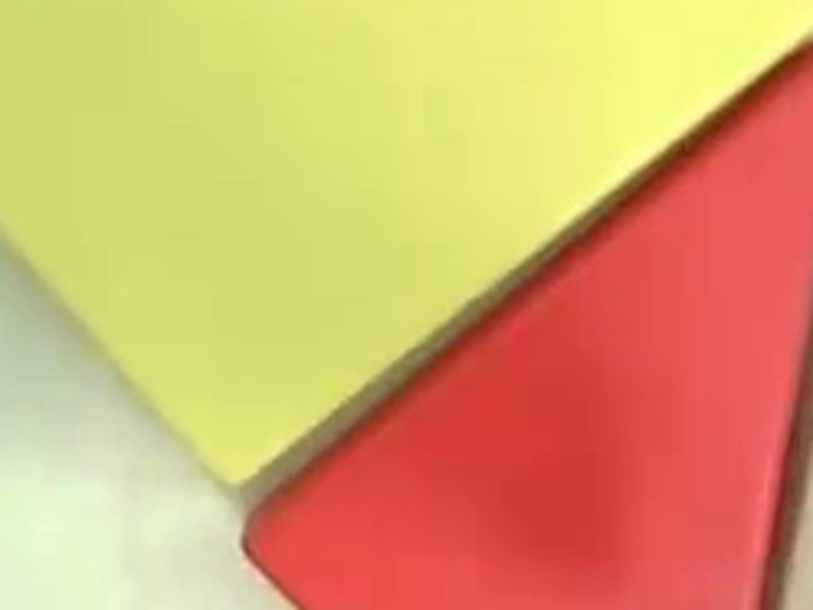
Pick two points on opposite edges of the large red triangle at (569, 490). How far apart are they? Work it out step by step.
Physical span ≈ 4.2 cm
Opposite edges: (332, 449), (771, 526)
Span in the image = √((771 - 332)² + (526 - 449)²) = 446 px
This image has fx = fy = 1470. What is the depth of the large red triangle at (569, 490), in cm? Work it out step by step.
Depth = focal length · physical span / span in the image = 1470 · 4.2 / 446 = 13.8 cm
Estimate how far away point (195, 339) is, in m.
0.136
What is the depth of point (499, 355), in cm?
13.5
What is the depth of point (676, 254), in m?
0.131
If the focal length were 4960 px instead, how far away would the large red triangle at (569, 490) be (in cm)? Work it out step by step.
Depth = focal length · physical span / span in the image = 4960 · 4.2 / 446 = 46.7 cm
